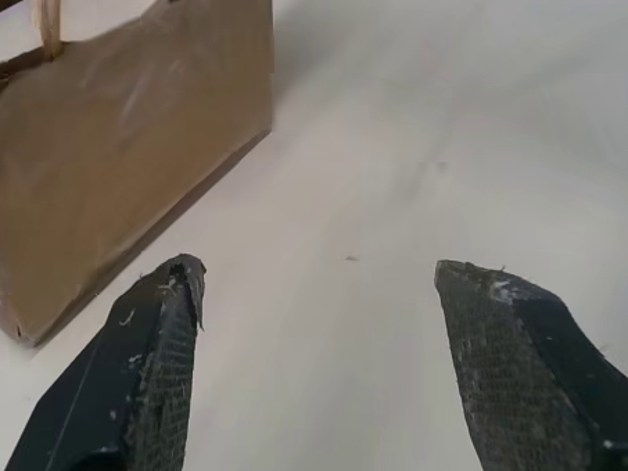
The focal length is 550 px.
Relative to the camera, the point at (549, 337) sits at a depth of 7.3 cm.
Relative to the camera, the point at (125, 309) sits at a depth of 7.7 cm.
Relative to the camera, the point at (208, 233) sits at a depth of 30.3 cm.
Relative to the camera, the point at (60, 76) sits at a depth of 20.5 cm.
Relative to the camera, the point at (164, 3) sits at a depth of 23.7 cm.
